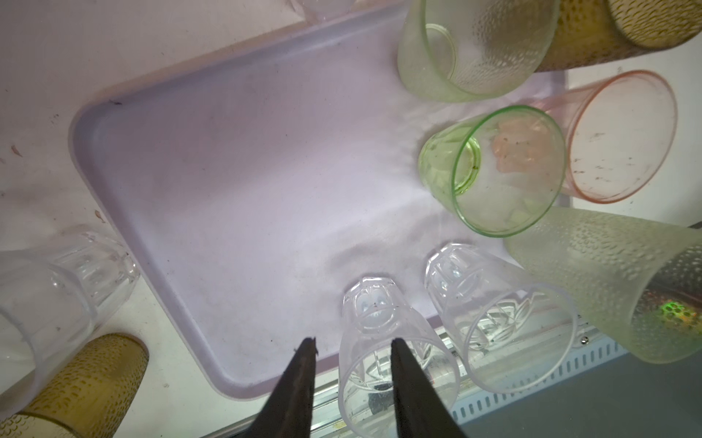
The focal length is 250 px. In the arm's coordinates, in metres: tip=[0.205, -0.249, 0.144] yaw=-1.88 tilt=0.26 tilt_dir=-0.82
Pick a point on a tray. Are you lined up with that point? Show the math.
Tray: pixel (247, 168)
Spot straight below the gripper: (331, 239)
Error right in the image ≈ -0.066 m
Error up in the image ≈ 0.061 m
Image right, in the arm's axes = (cos(yaw), sin(yaw)) = (cos(-1.88), sin(-1.88)) = (-0.304, -0.953)
Image up, in the arm's axes = (-sin(yaw), cos(yaw)) = (0.953, -0.304)
Move = error right × image right + error up × image up = -0.066 × (-0.304, -0.953) + 0.061 × (0.953, -0.304) = (0.078, 0.044) m
New position = tip + move = (0.205, -0.249) + (0.078, 0.044) = (0.283, -0.205) m
Length of the move = √(0.078² + 0.044²) = 0.090 m
Lined up (within 0.02 m)? 0.090 ≥ 0.02, so no
